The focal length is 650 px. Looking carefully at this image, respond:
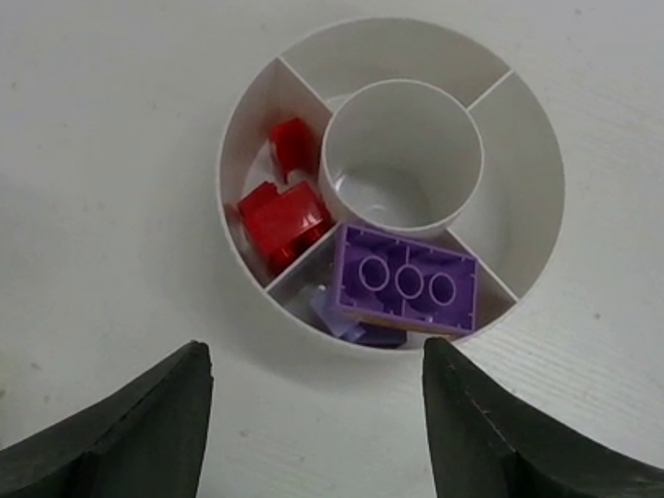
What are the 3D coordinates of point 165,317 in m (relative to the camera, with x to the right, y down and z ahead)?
(-0.089, 0.037, 0.345)

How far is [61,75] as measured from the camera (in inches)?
14.73

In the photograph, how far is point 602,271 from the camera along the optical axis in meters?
0.36

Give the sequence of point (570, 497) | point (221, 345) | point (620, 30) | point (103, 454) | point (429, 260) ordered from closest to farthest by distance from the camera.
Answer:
point (570, 497) < point (103, 454) < point (429, 260) < point (221, 345) < point (620, 30)

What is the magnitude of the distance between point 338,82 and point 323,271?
9.6 centimetres

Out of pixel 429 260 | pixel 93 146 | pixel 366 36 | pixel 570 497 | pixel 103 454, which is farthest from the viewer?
pixel 93 146

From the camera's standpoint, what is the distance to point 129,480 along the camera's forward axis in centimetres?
8.9

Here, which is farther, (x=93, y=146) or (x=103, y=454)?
(x=93, y=146)

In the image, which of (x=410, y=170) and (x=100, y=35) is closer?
(x=410, y=170)

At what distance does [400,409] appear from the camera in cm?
34.0

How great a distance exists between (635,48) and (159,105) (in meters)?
0.29

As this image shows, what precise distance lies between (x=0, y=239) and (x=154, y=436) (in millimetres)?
294

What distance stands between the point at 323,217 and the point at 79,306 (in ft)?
0.53

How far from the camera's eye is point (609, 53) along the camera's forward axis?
0.40 m

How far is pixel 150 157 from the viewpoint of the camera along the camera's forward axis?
1.198 ft

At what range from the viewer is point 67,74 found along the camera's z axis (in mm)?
374

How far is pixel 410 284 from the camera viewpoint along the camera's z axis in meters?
0.25

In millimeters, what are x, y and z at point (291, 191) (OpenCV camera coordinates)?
(-17, -23, 267)

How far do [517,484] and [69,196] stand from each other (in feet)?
1.10

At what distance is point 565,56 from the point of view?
393mm

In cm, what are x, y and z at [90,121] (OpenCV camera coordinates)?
(-13.7, -7.2, 36.9)

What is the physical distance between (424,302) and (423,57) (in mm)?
119

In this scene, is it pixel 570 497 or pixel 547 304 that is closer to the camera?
pixel 570 497
